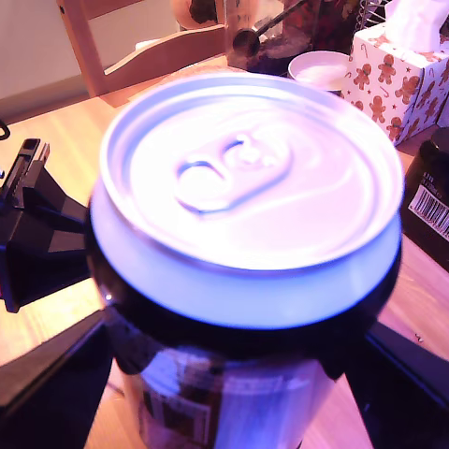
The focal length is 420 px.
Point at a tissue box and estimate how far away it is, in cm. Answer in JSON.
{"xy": [398, 84], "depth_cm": 54.7}
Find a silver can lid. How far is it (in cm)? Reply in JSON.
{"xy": [244, 172], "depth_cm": 8.7}
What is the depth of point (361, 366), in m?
0.112
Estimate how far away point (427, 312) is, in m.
0.432
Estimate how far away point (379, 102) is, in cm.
58.3
